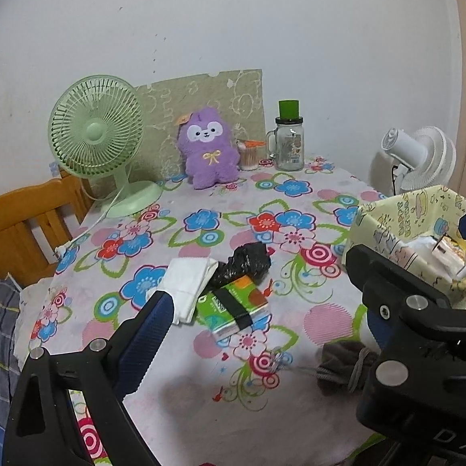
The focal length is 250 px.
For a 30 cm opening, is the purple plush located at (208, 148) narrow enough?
yes
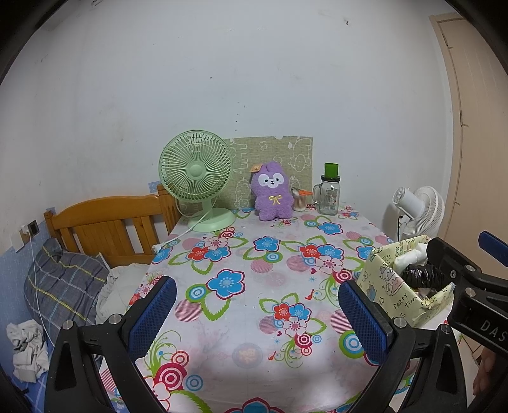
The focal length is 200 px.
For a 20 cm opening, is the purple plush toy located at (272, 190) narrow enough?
yes
